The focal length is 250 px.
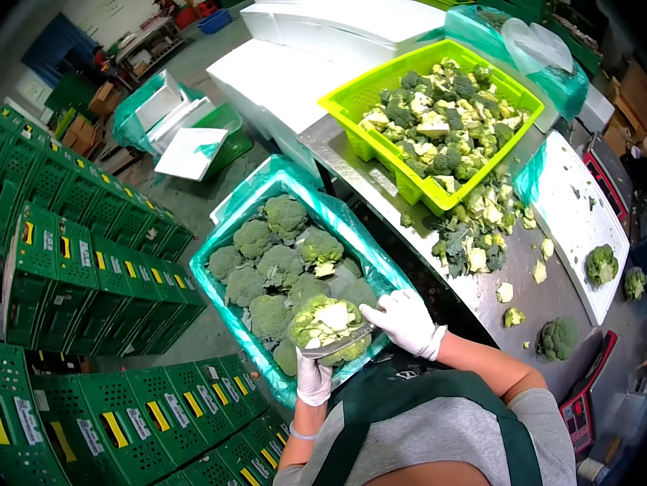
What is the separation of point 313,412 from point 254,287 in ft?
1.267

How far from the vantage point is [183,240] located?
5.385ft

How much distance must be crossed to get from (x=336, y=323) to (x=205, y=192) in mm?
1901

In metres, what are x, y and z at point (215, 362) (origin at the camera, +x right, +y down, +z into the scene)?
(-0.584, 0.656, 1.161)

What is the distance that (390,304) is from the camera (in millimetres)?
362

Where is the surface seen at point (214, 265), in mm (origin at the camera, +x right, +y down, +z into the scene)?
(-329, 67, 701)

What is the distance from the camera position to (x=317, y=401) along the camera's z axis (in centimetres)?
35.4

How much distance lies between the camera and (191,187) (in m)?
1.881

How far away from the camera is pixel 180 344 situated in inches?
59.90

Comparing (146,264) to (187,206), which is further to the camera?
(187,206)

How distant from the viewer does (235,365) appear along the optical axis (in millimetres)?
1312

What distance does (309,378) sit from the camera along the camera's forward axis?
35.7 cm

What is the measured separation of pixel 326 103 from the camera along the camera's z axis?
557 mm

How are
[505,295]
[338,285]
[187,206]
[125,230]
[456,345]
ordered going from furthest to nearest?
[187,206]
[125,230]
[338,285]
[505,295]
[456,345]

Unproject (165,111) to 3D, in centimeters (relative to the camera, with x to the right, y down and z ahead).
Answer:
(-123.0, -105.8, 147.6)

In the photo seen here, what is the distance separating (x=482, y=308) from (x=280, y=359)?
54.1 cm

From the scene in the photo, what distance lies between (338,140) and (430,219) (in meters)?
0.354

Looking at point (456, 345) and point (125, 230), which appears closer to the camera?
point (456, 345)

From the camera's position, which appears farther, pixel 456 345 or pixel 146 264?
pixel 146 264

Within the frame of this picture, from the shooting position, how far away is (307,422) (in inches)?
13.79

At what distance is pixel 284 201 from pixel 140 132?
1738 mm

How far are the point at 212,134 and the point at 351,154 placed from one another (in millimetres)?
1344

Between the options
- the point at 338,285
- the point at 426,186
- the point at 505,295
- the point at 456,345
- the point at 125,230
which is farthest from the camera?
the point at 125,230
